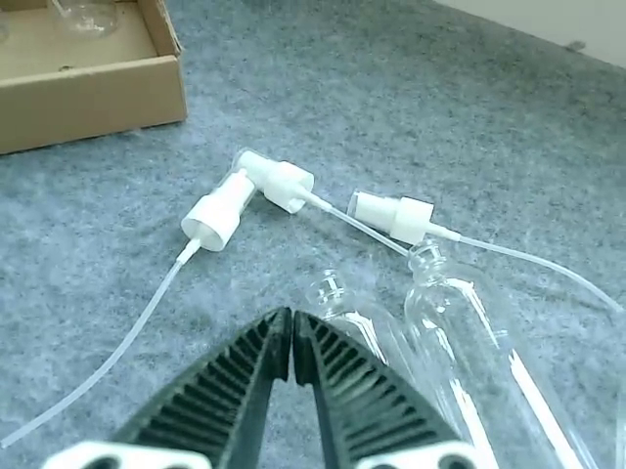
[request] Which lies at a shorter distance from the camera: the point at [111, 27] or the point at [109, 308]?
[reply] point at [109, 308]
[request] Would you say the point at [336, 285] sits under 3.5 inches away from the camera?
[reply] no
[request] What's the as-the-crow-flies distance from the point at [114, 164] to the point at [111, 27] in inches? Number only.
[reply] 5.0
